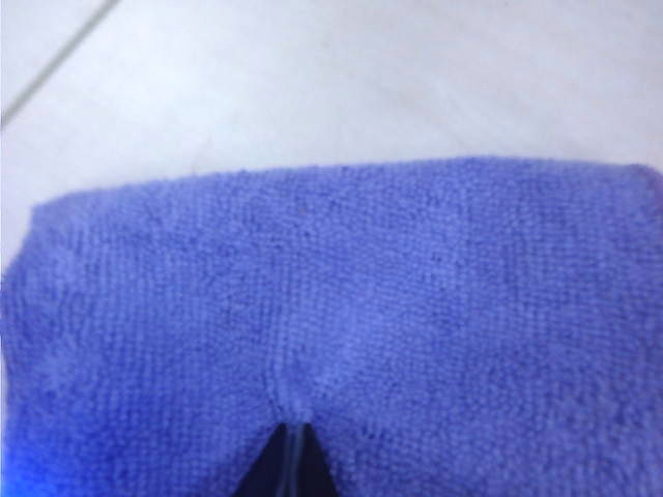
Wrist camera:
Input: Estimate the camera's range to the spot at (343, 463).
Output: around 10.0 cm
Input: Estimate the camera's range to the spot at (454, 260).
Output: around 11.3 cm
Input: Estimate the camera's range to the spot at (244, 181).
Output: around 11.9 cm
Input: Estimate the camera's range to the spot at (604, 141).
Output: around 14.5 cm
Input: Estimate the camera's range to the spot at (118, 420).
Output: around 10.0 cm
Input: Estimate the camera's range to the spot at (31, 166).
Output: around 13.8 cm
